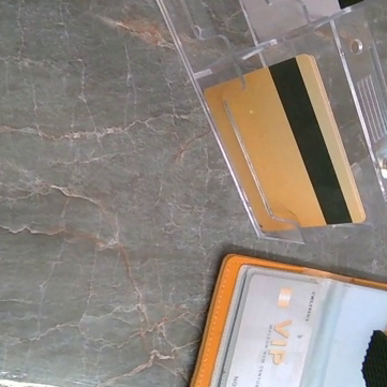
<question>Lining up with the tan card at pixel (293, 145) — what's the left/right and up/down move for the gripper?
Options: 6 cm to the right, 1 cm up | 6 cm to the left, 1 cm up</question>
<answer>6 cm to the right, 1 cm up</answer>
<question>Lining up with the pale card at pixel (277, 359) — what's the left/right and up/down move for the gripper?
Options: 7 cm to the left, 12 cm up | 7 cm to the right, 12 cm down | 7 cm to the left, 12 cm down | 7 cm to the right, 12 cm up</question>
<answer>7 cm to the right, 12 cm down</answer>
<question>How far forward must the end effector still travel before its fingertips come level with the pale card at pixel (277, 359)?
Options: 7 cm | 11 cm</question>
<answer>11 cm</answer>
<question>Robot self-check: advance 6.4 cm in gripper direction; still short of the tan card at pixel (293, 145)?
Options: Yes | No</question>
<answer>Yes</answer>
